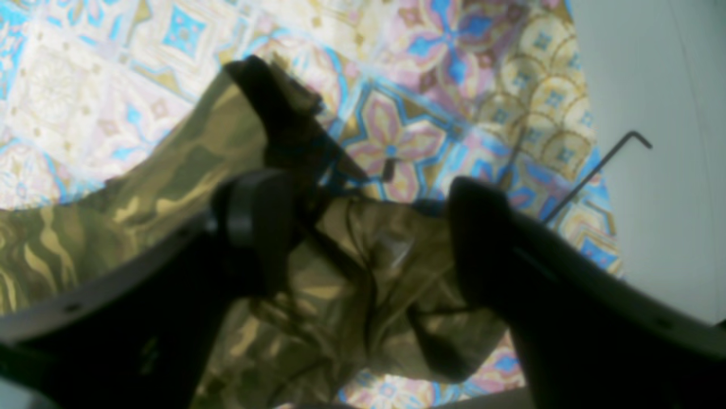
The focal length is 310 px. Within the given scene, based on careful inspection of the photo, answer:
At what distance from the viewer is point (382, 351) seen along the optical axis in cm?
22.5

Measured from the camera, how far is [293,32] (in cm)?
22.3

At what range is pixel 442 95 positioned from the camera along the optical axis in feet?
0.74

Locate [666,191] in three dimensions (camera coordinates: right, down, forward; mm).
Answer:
(226, -10, 229)

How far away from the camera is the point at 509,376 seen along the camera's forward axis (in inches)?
10.05

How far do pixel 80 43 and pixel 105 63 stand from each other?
0.076 feet

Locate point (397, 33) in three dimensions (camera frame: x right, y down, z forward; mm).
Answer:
(24, -122, 220)

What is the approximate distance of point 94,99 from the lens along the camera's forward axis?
0.24 meters

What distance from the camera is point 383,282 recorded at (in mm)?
229

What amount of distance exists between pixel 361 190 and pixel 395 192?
2.6cm

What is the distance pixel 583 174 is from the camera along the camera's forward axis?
0.23 metres

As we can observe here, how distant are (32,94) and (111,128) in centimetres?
6.9

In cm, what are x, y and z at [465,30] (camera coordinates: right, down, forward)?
(7.2, -12.3, 21.8)

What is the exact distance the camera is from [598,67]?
0.22m

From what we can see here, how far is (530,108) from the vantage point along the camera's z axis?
0.22 metres

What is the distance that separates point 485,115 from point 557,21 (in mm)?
79

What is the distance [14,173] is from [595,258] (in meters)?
0.47

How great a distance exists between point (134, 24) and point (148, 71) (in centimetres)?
3.4
